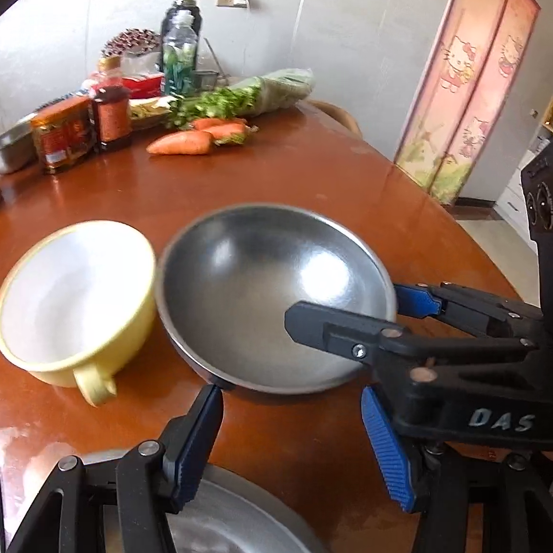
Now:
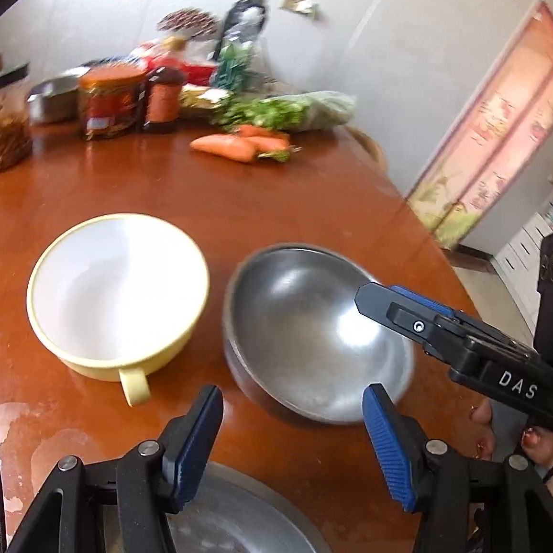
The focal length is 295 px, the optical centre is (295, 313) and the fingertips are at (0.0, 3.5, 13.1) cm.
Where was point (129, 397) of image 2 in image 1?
[89, 396]
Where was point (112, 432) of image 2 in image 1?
[93, 439]
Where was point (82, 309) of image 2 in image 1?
[53, 325]
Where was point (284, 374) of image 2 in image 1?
[249, 352]
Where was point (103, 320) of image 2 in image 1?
[73, 330]
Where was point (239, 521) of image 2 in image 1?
[230, 522]
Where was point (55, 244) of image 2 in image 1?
[17, 270]
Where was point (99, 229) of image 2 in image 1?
[56, 247]
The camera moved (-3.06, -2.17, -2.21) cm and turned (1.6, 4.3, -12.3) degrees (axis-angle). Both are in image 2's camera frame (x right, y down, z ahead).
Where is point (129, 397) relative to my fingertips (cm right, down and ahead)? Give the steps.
Match in image 1: (89, 396)
Lens distortion: too large to triangulate
Depth: about 12.8 cm
Right of the camera: about -8.4 cm
Down from the camera: about 4.3 cm
From the fingertips = (right, down, depth) - fingertips = (-8.4, 4.3, 12.8) - (0.0, 3.5, 13.1) = (-8.4, 0.8, -0.3) cm
Between the fingers? no
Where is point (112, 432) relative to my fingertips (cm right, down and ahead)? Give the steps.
Match in image 1: (93, 439)
Lens distortion: too large to triangulate
Depth: about 13.9 cm
Right of the camera: about -10.8 cm
Down from the camera: about 7.0 cm
From the fingertips = (right, down, depth) - fingertips = (-10.8, 7.0, 13.9) - (0.0, 3.5, 13.1) = (-10.8, 3.5, 0.8) cm
Between the fingers? no
